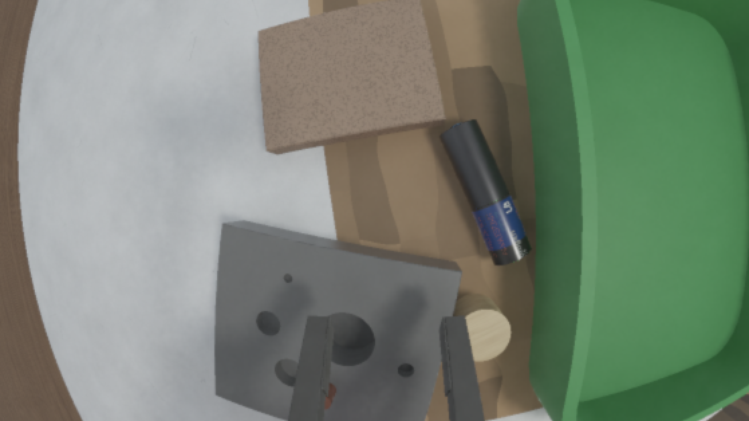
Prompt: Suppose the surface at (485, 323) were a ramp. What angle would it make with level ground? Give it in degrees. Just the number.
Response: 0

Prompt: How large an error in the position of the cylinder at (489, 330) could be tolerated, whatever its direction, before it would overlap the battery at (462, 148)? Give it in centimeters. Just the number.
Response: 1.9

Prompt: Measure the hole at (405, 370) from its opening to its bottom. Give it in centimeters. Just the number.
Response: 0.6

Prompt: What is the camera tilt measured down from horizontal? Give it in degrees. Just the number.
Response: 83

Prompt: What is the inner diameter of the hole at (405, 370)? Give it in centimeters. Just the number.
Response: 0.8

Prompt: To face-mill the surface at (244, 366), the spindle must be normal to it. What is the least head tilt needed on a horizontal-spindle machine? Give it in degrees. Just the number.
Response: 90

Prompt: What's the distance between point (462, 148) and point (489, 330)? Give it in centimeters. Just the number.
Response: 8.6

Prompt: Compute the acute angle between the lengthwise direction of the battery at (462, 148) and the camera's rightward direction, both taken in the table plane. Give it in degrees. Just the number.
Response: 66

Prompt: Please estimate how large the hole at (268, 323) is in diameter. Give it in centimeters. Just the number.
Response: 1.4

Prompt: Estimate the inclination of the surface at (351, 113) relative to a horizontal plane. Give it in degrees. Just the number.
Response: 0

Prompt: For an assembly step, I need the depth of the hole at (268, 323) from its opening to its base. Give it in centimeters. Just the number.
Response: 0.6

